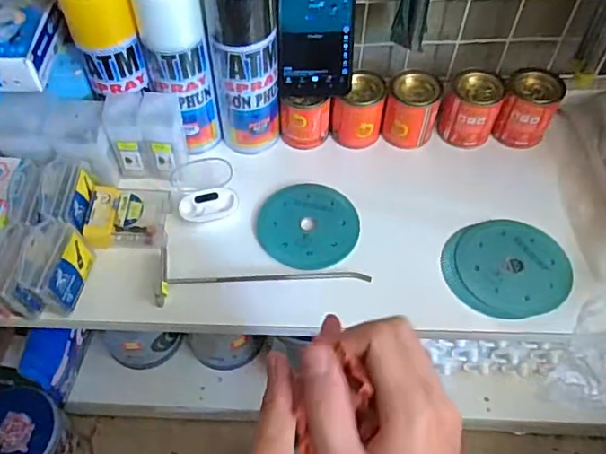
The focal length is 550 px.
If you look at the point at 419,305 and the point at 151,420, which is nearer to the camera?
the point at 419,305

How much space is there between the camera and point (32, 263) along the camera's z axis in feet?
1.57

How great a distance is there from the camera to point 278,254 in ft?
1.79

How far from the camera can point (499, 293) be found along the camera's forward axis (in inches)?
20.81

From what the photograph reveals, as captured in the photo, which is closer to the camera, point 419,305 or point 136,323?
point 136,323

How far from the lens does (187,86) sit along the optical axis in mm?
533

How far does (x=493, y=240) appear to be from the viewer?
56.0 centimetres

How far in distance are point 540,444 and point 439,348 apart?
21.8 centimetres

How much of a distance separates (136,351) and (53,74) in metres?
0.38

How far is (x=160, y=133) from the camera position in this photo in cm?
54.4

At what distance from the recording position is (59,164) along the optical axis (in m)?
0.53

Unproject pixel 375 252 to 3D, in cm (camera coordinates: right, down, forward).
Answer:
(8.1, 2.9, 63.8)

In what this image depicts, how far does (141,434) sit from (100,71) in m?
0.56

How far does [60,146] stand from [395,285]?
0.39m

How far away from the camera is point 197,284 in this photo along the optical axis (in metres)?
0.54

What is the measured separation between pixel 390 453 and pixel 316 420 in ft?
0.12

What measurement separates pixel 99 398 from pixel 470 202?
1.917 feet

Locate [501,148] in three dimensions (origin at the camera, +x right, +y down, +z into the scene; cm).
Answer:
(22.0, -8.9, 63.9)

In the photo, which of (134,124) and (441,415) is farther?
(134,124)

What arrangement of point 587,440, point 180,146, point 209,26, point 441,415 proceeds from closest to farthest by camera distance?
point 441,415 < point 209,26 < point 180,146 < point 587,440

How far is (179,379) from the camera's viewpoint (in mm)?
839

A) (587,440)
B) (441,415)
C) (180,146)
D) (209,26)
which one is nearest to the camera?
(441,415)

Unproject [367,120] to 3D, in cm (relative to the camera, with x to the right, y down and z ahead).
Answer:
(6.9, -11.7, 60.9)
